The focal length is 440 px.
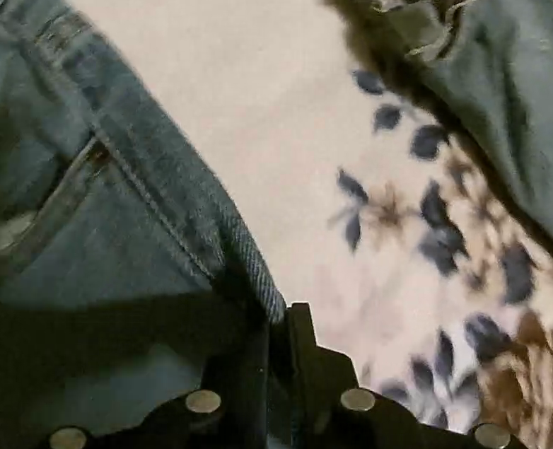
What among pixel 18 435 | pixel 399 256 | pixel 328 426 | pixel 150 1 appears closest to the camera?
pixel 328 426

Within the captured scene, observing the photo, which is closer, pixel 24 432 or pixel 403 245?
pixel 24 432

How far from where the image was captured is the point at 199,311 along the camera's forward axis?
5.91 inches

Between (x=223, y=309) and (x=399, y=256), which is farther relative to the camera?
(x=399, y=256)

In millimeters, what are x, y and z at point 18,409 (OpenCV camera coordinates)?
(-100, 74, 136)

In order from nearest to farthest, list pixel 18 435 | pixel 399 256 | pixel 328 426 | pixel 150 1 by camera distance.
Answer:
pixel 328 426 → pixel 18 435 → pixel 150 1 → pixel 399 256

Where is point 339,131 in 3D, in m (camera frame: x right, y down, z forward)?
(0.036, -0.053, 0.244)

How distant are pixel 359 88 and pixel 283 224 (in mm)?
98

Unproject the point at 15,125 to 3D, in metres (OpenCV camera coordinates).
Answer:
(-0.097, -0.035, 0.136)

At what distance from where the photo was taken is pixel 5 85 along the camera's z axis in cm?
13.5

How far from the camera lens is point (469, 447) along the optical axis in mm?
62

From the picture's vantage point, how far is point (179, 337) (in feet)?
0.491

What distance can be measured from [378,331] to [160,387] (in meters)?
0.140

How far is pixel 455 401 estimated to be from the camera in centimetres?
26.3

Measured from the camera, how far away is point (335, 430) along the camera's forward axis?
7.2 cm

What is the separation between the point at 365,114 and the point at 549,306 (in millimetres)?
225

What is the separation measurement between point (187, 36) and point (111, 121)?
101 mm

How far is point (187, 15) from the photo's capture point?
0.217 meters

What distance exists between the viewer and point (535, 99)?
0.863ft

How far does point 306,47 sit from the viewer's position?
9.51 inches

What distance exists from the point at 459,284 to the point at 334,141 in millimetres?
128

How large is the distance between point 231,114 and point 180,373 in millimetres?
134
